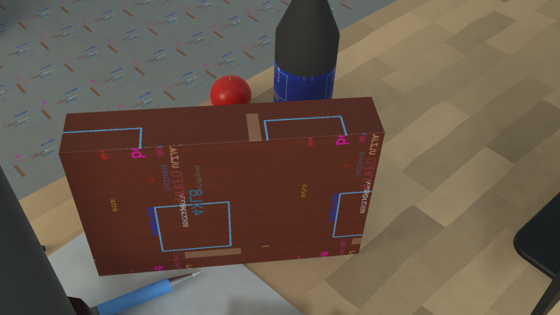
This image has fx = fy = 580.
Question: Out of pixel (135, 99) and the marker located at (140, 295), which one is the farther away? Return JSON.
Answer: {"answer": "pixel (135, 99)"}

Question: Compute the depth of the box located at (222, 182) in camera coordinates. I need it in inches. Return JSON.
Answer: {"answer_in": 22.6}

Question: Which has more distance from the camera: pixel (131, 149) or pixel (493, 93)? Return JSON.
Answer: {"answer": "pixel (493, 93)"}

Question: Need to know if pixel (180, 185) is further from the camera than pixel (495, 9). Return JSON.
Answer: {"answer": false}

Question: Pixel (140, 209) — depth in inches? Return JSON.
Answer: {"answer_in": 23.1}

